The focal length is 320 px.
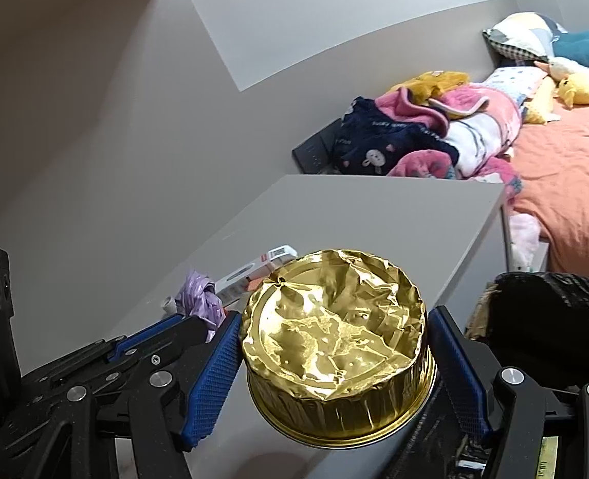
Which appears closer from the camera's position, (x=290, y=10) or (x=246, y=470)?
(x=246, y=470)

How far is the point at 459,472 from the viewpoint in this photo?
306 millimetres

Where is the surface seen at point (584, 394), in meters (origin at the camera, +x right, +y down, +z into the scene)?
(0.076, 0.044, 0.049)

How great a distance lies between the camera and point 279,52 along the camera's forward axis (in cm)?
64.4

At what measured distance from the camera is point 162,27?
19.19 inches

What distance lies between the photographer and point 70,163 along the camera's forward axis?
459 mm

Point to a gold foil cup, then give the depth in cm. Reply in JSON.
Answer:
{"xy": [337, 341], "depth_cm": 9.8}

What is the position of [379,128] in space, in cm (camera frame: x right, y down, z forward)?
(17.9, -24.0, 63.6)

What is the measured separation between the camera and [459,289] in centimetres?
27.9

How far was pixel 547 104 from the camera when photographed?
2.845ft

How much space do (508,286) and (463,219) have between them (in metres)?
0.111

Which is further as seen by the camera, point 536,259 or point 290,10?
point 290,10

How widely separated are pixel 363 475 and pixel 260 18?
0.834 m

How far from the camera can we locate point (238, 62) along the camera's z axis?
600 mm

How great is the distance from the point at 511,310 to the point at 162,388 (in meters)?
0.404

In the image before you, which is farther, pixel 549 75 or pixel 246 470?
pixel 549 75

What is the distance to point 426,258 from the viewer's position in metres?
0.298

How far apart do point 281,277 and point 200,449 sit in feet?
0.789
